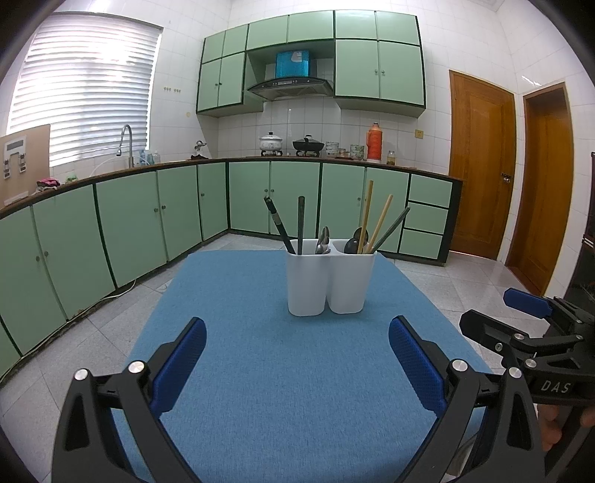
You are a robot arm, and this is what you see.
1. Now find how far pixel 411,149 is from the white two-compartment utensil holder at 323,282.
216.9 centimeters
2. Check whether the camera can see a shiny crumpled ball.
no
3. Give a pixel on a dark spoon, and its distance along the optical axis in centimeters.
353,242, 41.3 centimeters
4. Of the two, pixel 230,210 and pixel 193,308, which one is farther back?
pixel 230,210
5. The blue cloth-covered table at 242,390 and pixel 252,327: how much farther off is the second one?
11.5 centimeters
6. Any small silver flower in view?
no
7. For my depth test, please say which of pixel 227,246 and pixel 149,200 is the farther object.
pixel 227,246
